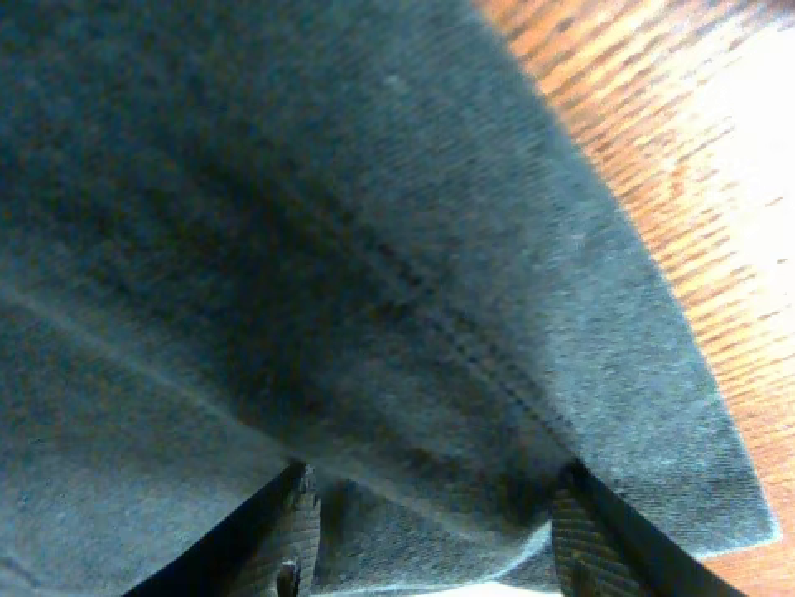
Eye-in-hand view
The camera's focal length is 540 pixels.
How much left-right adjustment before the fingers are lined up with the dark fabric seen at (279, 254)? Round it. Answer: The horizontal offset in the image from the tool tip to the dark fabric seen at (279, 254) is 2 cm left.
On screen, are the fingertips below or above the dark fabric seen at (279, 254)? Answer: The fingertips appear below the dark fabric seen at (279, 254) in the 2D image.
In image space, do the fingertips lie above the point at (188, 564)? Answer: Yes.
